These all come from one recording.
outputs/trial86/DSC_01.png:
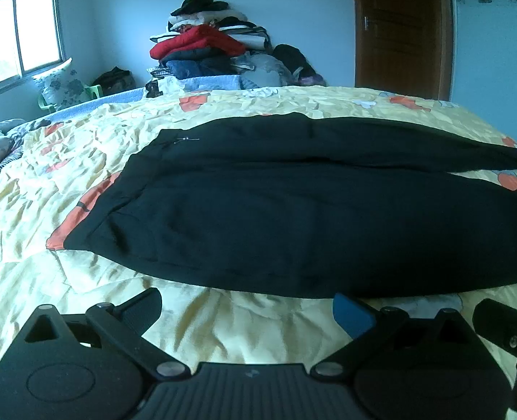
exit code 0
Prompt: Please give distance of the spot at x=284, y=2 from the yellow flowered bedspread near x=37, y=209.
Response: Approximately 2575 mm.

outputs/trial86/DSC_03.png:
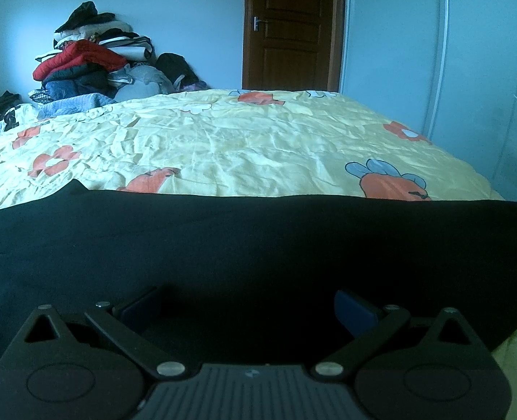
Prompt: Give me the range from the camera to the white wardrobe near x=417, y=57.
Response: Around 715 mm.

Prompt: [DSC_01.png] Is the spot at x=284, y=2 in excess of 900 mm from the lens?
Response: Yes

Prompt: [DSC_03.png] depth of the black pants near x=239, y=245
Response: It's roughly 170 mm from the lens.

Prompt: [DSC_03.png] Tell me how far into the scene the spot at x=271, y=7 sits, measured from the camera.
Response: Roughly 1942 mm.

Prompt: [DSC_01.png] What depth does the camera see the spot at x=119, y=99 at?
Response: Maybe 1056 mm.

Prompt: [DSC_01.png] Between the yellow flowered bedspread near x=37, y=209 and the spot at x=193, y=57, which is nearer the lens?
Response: It looks like the yellow flowered bedspread near x=37, y=209 is nearer.

